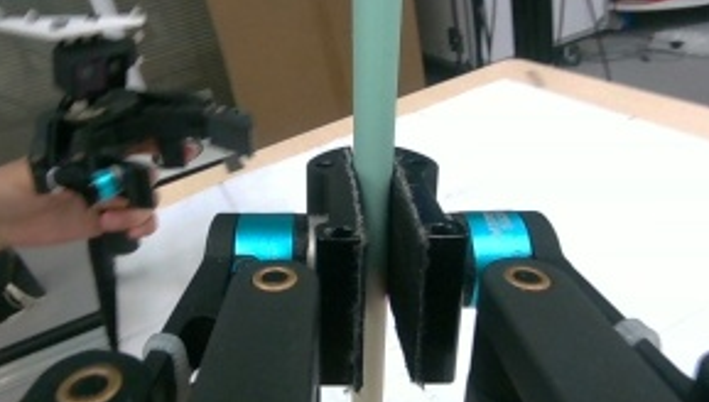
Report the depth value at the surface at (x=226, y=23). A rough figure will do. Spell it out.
One hundred eighty-two centimetres.
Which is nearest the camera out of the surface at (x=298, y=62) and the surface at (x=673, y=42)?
The surface at (x=298, y=62).
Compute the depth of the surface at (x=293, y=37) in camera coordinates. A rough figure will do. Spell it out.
One hundred ninety-two centimetres.
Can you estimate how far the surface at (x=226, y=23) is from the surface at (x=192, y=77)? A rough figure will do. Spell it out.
Eighty centimetres.
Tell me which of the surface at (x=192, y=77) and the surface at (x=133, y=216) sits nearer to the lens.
The surface at (x=133, y=216).
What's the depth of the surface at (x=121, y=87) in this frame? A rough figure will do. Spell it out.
Thirty-four centimetres.
